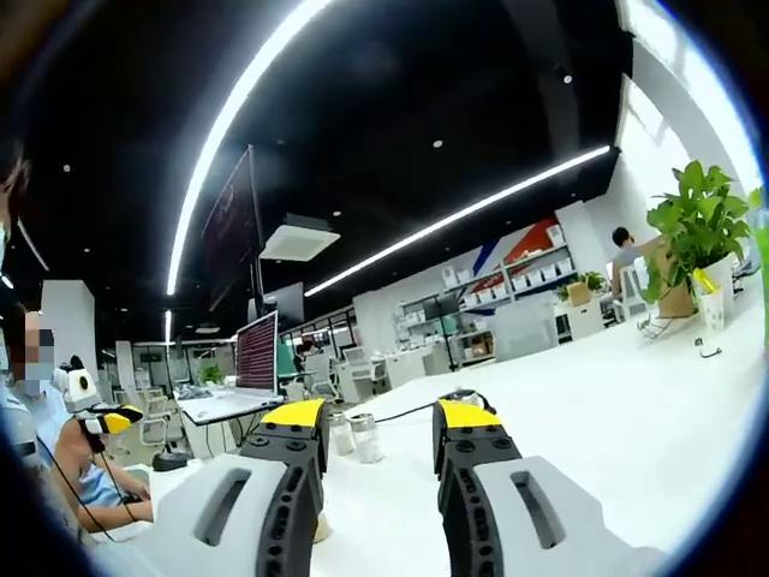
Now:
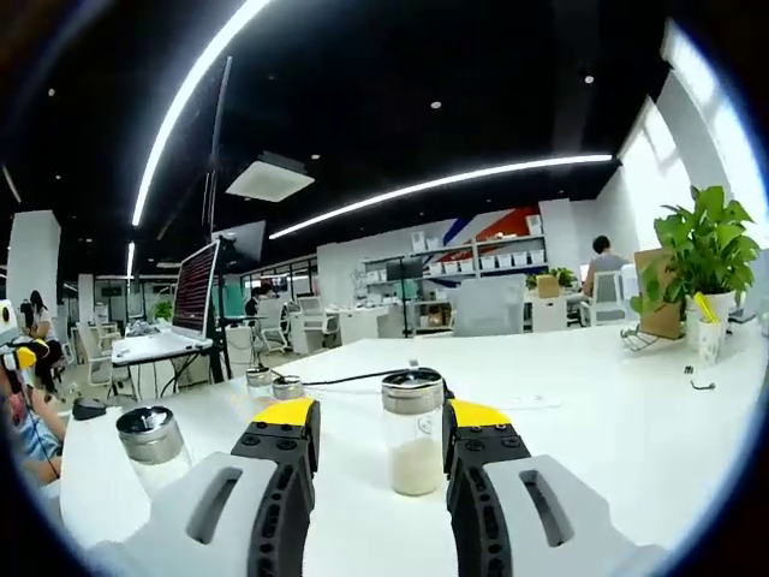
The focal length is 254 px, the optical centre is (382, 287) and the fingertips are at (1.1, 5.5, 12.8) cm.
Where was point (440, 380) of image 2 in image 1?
[474, 395]
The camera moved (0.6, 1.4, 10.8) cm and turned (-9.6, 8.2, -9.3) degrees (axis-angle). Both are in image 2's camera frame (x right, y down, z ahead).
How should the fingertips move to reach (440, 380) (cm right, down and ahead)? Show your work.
Same point in image 1: (474, 395)
Lens distortion: too large to triangulate
Estimated depth ≈ 20.1 cm
Right of the camera ≈ 4.9 cm
Down from the camera ≈ 7.9 cm
Offset = (right, down, depth) − fingertips = (4.9, 7.9, 20.1) − (1.1, 5.5, 12.8) = (3.8, 2.4, 7.3) cm
Would closing now pinch that exact spot? no
